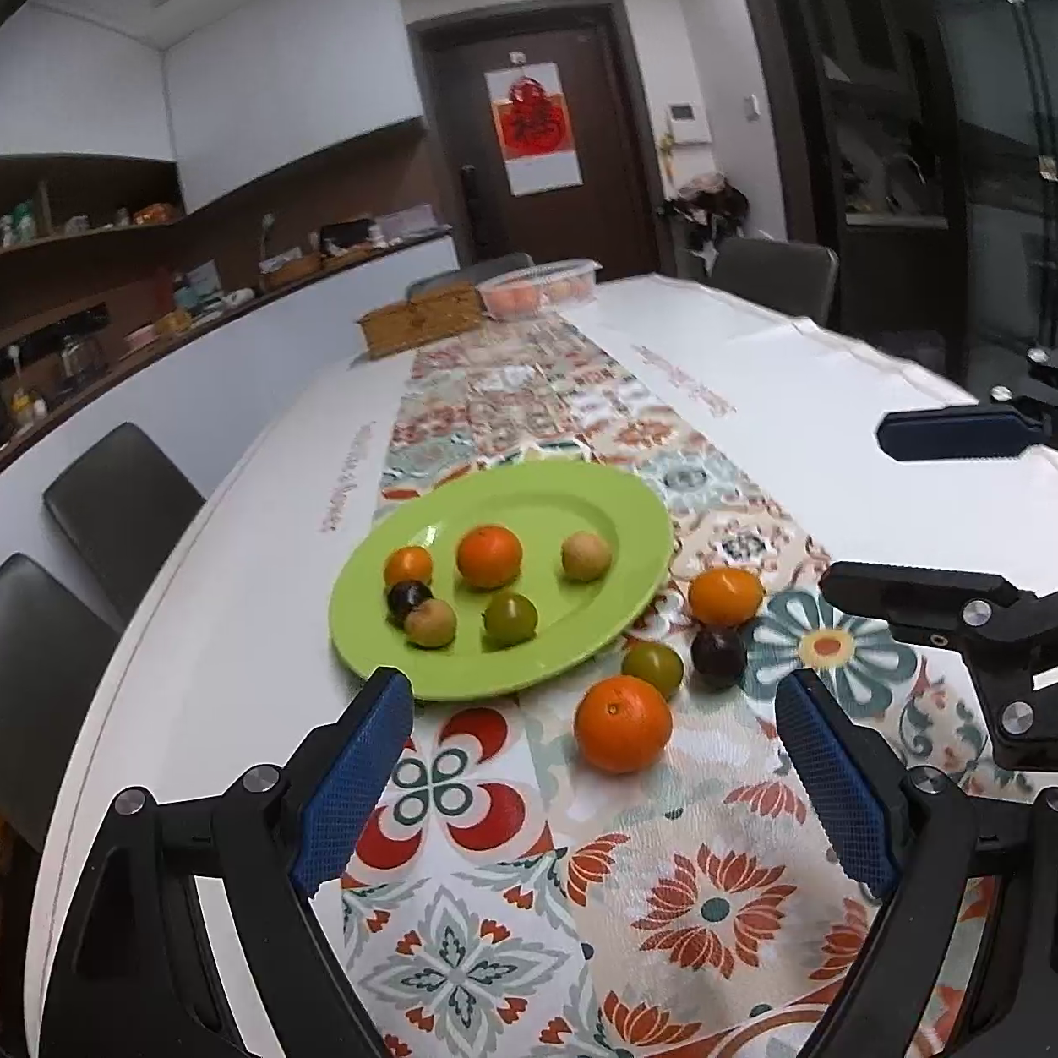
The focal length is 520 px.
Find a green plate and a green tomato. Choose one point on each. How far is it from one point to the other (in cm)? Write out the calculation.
Green plate: at (550, 499), depth ≈ 36.8 cm
Green tomato: at (653, 662), depth ≈ 22.1 cm
Difference across the image ≈ 9.9 cm
Depth difference = 36.8 − 22.1 = 14.7 cm
Total distance = √(difference across the image² + depth difference²) = √(9.9² + 14.7²) = 17.7 cm
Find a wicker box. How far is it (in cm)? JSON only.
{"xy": [447, 312], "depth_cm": 96.3}
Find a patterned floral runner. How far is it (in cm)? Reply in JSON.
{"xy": [531, 903], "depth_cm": 15.9}
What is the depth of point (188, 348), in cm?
114.6
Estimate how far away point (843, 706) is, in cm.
20.2
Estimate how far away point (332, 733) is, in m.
0.085
